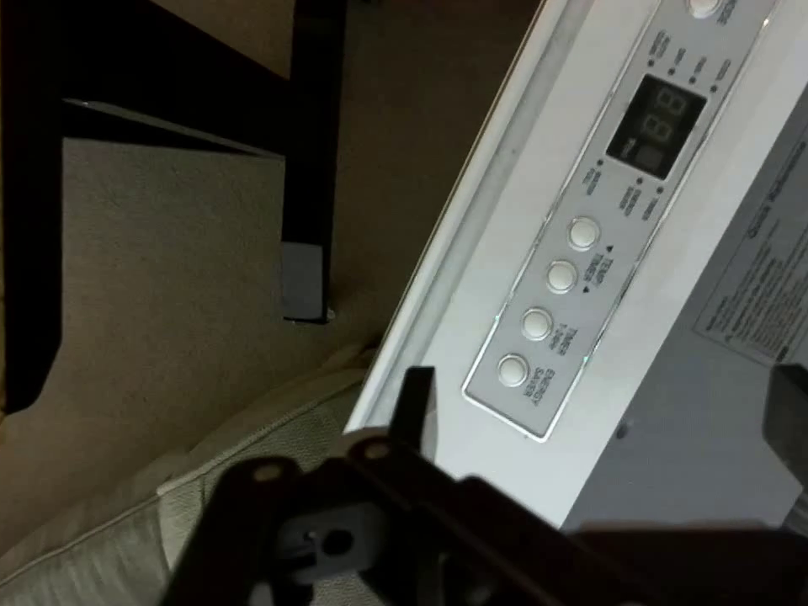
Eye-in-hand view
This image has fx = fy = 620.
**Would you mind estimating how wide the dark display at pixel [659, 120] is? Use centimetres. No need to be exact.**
3 centimetres wide.

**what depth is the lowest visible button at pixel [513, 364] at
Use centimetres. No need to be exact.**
Estimated at 30 centimetres.

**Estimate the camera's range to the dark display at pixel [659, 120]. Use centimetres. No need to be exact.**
The depth is 28 centimetres.

